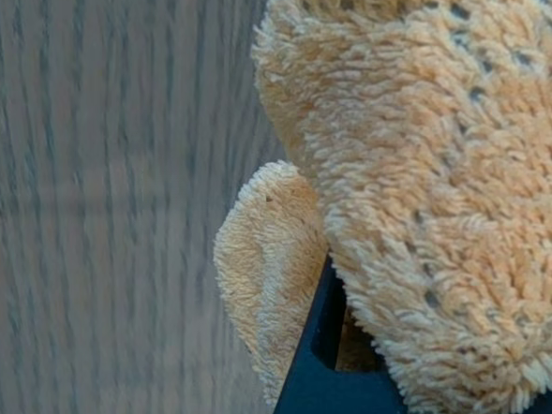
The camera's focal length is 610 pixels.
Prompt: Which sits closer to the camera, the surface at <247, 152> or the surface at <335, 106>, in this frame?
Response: the surface at <335, 106>

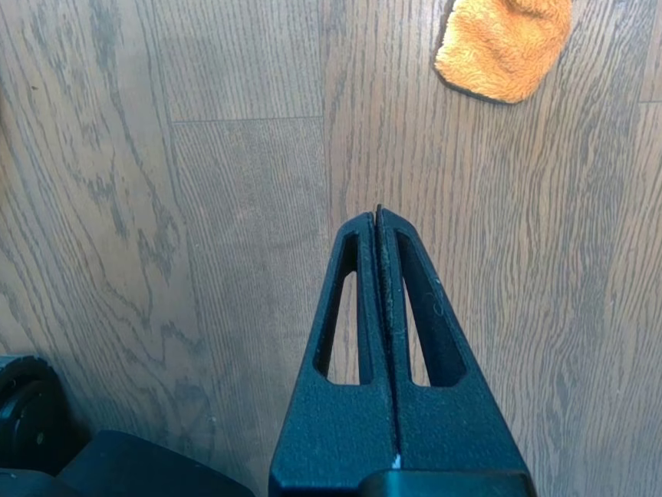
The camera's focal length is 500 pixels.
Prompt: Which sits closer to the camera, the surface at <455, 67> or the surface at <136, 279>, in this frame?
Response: the surface at <455, 67>

